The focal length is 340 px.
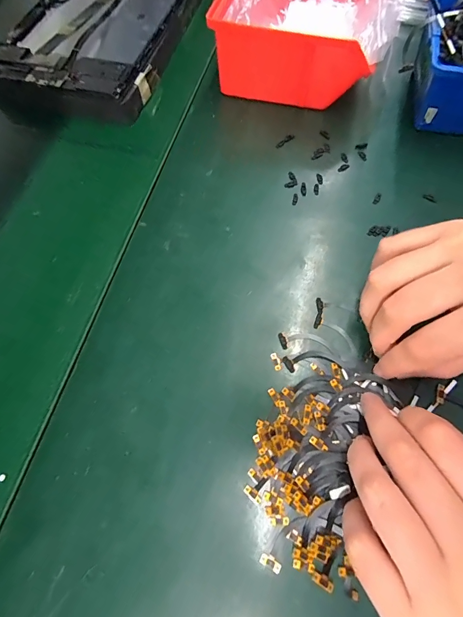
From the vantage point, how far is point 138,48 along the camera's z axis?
305 mm

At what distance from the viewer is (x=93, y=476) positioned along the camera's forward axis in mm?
201

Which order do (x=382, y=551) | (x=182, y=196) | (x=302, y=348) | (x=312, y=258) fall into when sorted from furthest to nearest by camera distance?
(x=182, y=196)
(x=312, y=258)
(x=302, y=348)
(x=382, y=551)

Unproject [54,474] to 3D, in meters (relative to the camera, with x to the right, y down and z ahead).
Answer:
(-0.098, 0.091, 0.201)

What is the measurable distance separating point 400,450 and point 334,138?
0.806ft

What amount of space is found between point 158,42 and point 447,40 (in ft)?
0.834

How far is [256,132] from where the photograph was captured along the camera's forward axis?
0.290 metres

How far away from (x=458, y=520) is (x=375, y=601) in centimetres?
4.7

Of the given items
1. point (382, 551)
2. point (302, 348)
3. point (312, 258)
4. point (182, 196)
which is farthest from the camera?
point (182, 196)

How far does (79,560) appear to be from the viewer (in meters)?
0.189

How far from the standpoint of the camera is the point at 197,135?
0.963ft

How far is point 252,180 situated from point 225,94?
0.102 meters

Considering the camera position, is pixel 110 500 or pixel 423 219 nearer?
pixel 110 500

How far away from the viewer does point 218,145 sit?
0.945 feet

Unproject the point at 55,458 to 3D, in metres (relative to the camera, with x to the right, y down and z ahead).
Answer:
(-0.099, 0.084, 0.205)

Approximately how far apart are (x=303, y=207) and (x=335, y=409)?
0.491 ft

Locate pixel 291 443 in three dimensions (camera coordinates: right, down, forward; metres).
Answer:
(0.034, 0.075, 0.197)

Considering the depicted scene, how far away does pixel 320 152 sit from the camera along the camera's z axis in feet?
0.910

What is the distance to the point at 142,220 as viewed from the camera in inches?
10.28

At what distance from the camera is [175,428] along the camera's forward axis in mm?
208

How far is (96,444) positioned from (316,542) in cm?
13.0

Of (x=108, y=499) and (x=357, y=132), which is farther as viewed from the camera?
(x=357, y=132)

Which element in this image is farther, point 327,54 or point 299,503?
point 327,54
